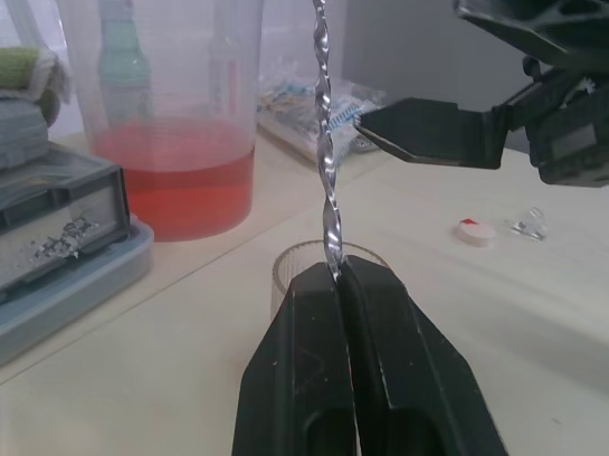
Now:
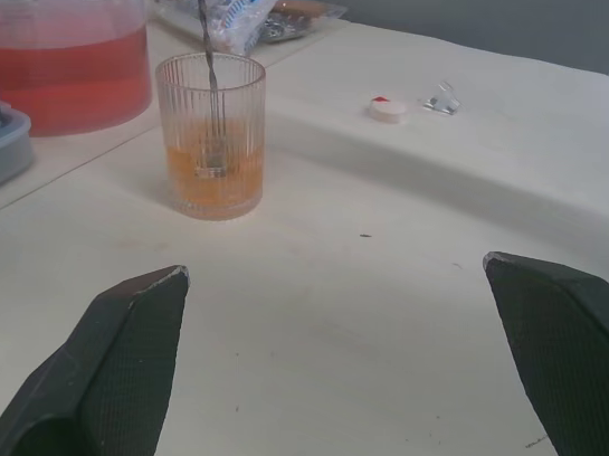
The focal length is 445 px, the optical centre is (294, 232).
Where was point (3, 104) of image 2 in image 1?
[132, 216]
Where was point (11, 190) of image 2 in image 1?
[130, 296]
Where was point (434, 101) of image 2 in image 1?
[522, 225]
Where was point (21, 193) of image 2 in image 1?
[139, 300]
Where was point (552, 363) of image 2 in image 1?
on the gripper
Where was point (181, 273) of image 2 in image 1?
on the gripper
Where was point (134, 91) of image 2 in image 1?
[239, 203]
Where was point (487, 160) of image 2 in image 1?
[582, 296]
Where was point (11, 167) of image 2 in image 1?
[133, 274]
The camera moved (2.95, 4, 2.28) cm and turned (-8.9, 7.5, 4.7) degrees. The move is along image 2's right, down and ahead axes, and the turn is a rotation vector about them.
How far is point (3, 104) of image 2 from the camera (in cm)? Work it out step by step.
In image 1: (132, 216)
Lens distortion: small
With the camera's turn undone = (132, 216) rotated by (8.9, -7.5, -4.7) degrees = (55, 160)
Parallax in y = 160 − 104 = 56 px
Pixels from centre = 160 − 232 = -72 px
Depth = (focal length × move down − pixels from centre × move ahead) / parallax = (445 × 4 − (-72) × 2.28) / 56 = (1780 − (-164.16)) / 56 = 1944.16 / 56 = 34.7 cm
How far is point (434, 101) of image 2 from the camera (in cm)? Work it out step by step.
In image 1: (522, 225)
Lens distortion: small
With the camera's turn undone = (522, 225) rotated by (8.9, -7.5, -4.7) degrees = (452, 142)
Parallax in y = 142 − 101 = 41 px
Pixels from centre = 142 − 232 = -90 px
Depth = (focal length × move down − pixels from centre × move ahead) / parallax = (445 × 4 − (-90) × 2.28) / 41 = (1780 − (-205.2)) / 41 = 1985.2 / 41 = 48.4 cm
